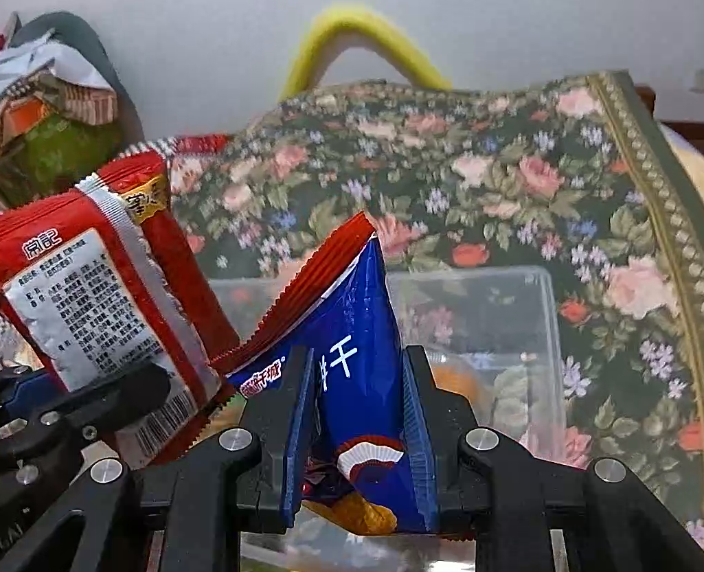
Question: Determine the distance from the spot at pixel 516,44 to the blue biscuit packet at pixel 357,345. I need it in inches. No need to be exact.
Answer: 52

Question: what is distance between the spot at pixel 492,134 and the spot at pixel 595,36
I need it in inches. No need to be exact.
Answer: 40

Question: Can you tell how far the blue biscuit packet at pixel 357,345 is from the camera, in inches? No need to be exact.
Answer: 5

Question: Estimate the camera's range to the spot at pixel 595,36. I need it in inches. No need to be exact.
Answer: 39

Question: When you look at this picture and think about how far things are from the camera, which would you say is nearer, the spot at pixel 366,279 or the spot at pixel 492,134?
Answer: spot at pixel 366,279

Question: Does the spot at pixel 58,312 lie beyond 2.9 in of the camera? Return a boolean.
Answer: True

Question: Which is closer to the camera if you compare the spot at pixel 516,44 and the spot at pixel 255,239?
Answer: spot at pixel 255,239

